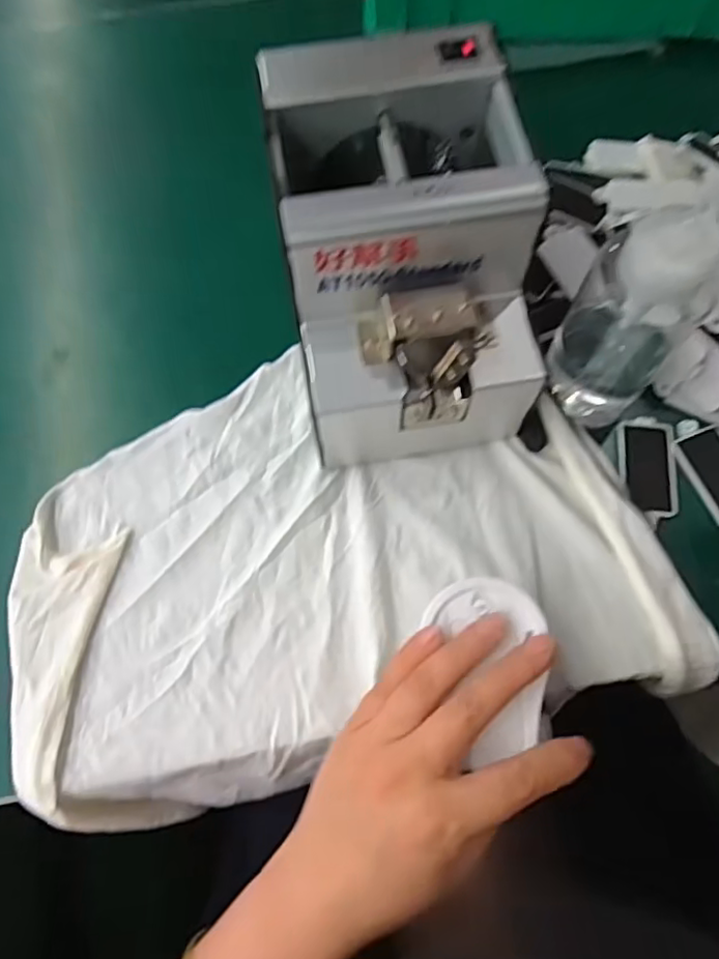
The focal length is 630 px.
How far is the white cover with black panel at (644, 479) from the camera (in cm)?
39.4
